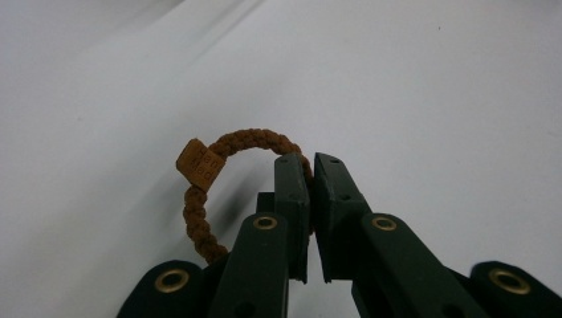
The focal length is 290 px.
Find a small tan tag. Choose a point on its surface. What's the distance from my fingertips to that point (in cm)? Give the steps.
Where the fingertips would meet: at (305, 178), depth ≈ 11.4 cm
Small tan tag: at (199, 164), depth ≈ 9.5 cm
Forward = object depth - fingertip depth = 9.5 - 11.4 = -1.9 cm
Right of the fingertips ≈ -3.7 cm
Down from the fingertips ≈ -0.6 cm
Distance = √(forward² + right² + down²) = √((-1.9)² + (-3.7)² + (-0.6)²) = 4.2 cm
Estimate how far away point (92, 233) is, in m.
0.133
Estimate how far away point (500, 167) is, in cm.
17.1
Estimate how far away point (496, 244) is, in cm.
15.2
